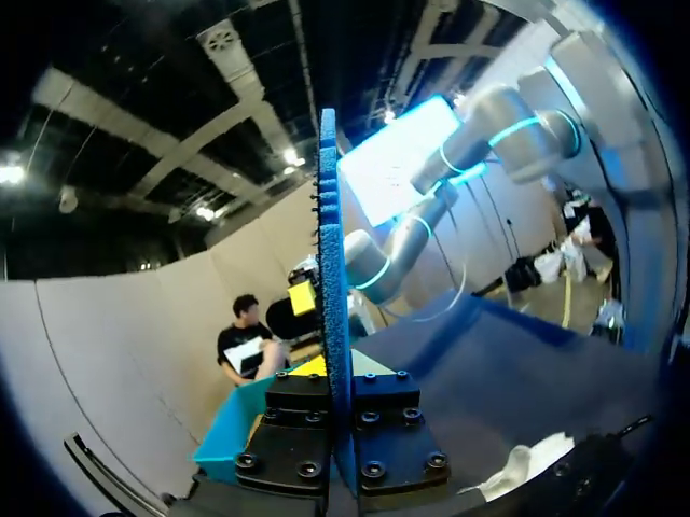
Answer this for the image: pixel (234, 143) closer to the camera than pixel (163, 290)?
No.
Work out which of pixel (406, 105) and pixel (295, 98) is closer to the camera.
Pretty sure it's pixel (295, 98).
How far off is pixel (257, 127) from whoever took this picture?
Roughly 3.61 m from the viewpoint.
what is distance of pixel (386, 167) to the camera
It's roughly 1.62 m from the lens.
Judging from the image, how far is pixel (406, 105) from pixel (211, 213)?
5.59 m or so.
